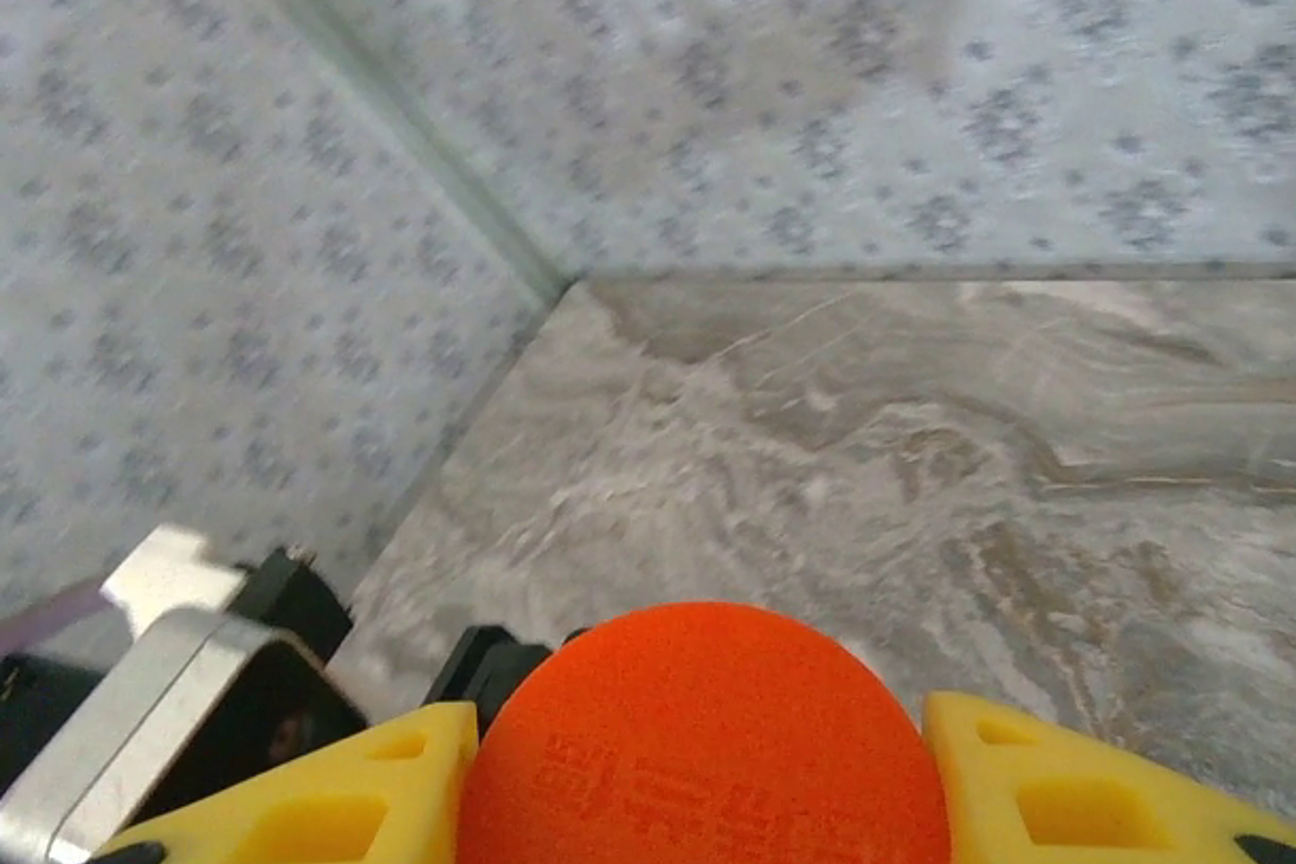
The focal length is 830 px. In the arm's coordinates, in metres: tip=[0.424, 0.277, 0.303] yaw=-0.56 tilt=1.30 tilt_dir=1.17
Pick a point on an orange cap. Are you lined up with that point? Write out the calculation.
Orange cap: pixel (703, 777)
Going straight down, the gripper lands at: (693, 747)
Offset right in the picture ≈ 0.004 m
Offset up in the picture ≈ -0.007 m
Picture right, in the arm's axes = (cos(yaw), sin(yaw)) = (cos(-0.56), sin(-0.56)) = (0.847, -0.531)
Picture up, in the arm's axes = (-sin(yaw), cos(yaw)) = (0.531, 0.847)
Move = offset right × picture right + offset up × picture up = 0.004 × (0.847, -0.531) + (-0.007) × (0.531, 0.847) = (0.000, -0.008) m
New position = tip + move = (0.424, 0.277) + (0.000, -0.008) = (0.424, 0.269) m
Distance to move = √(0.000² + (-0.008)²) = 0.008 m
Lined up (within 0.02 m)? 0.008 < 0.02, so yes
